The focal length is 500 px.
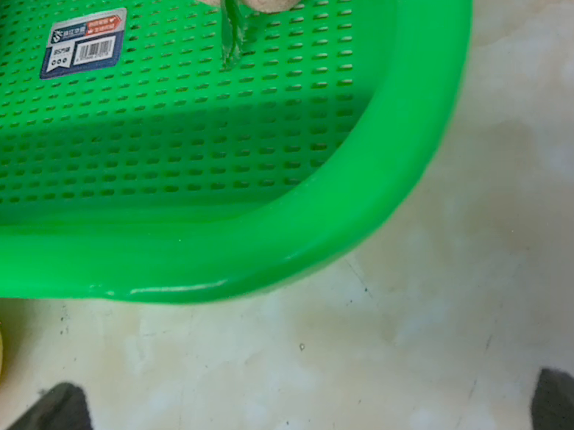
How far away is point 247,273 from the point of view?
0.379 feet

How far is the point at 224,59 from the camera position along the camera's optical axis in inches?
9.30

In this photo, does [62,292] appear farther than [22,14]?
No

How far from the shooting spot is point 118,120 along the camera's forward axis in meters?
0.254

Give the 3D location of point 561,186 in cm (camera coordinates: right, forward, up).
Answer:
(9.8, 17.3, 1.0)

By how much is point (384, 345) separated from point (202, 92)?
0.446ft

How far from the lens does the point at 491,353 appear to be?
0.173m

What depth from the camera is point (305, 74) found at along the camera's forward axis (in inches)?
8.65

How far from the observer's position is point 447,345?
0.586 ft

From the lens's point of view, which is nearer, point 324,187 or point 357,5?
point 324,187

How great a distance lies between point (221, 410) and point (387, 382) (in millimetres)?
66

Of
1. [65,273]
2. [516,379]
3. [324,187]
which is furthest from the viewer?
[516,379]

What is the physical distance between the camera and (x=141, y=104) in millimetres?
251

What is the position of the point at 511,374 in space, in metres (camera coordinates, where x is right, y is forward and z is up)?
(0.074, 0.169, -0.047)

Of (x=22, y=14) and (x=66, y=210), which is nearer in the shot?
(x=66, y=210)

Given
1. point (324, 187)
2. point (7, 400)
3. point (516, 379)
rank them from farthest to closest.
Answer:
point (7, 400)
point (516, 379)
point (324, 187)

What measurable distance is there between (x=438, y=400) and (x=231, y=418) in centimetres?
7.9

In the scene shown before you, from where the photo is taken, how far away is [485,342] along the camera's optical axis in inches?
6.85

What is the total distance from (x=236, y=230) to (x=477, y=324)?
0.101m

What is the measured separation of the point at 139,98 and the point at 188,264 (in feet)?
0.512

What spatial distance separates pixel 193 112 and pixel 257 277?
142mm

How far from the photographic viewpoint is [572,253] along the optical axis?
0.168 m

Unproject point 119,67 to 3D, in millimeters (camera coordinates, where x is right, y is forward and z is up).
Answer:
(-89, 262, 75)
